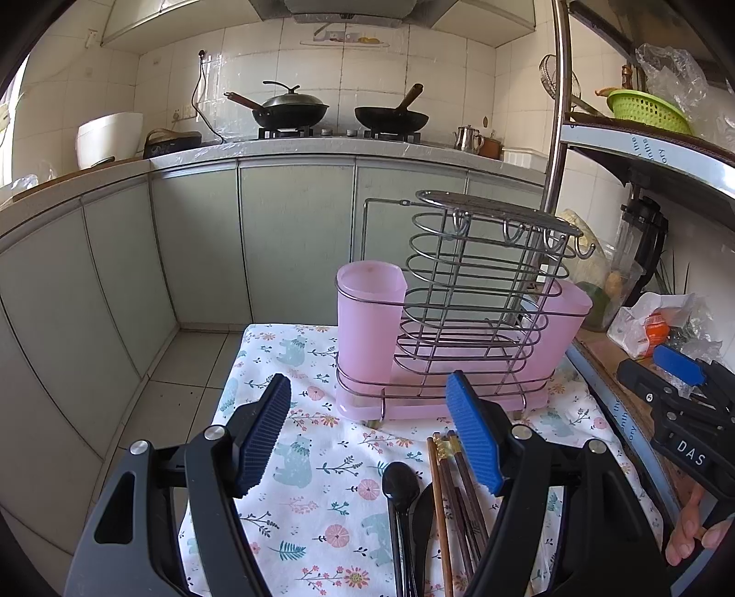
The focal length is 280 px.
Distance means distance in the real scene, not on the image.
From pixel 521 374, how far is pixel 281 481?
0.285 meters

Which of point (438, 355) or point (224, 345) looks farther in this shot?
point (224, 345)

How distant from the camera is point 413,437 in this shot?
0.929 ft

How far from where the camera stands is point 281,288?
1.037 metres

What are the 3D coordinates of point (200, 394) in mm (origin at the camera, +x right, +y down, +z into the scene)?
(-592, 323, 835)

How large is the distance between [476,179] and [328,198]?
0.527m

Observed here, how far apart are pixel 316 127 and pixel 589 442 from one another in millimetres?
1514

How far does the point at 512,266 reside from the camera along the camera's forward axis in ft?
3.584

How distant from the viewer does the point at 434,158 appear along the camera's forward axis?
2.755 ft

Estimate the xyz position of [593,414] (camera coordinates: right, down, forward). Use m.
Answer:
(0.319, 0.159, 0.281)

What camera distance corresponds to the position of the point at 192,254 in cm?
91.6

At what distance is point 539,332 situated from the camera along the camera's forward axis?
0.849ft

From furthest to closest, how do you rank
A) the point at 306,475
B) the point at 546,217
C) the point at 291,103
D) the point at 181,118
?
the point at 181,118
the point at 291,103
the point at 306,475
the point at 546,217

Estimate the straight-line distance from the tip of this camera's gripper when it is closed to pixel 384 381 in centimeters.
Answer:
16.3

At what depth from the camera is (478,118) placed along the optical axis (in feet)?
4.044

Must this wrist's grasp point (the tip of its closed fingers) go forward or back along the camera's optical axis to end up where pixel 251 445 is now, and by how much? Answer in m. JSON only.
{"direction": "back", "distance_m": 0.059}

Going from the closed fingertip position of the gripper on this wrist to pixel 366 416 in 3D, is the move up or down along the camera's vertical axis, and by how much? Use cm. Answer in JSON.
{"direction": "down", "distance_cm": 8.3}

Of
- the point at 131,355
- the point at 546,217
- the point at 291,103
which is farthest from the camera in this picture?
the point at 291,103

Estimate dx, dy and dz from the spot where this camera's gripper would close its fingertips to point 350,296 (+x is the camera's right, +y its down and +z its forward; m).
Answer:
(-0.014, -0.039, 0.092)

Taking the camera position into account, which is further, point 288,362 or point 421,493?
point 288,362

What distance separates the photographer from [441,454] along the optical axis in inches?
10.02

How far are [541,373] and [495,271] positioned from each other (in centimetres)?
91.8

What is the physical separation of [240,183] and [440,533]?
39.44 inches

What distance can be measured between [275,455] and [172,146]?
4.022 feet

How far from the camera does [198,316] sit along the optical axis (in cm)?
106.1

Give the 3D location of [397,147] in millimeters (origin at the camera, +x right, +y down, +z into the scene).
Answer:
(93, -501, 811)

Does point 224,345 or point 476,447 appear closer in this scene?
point 476,447
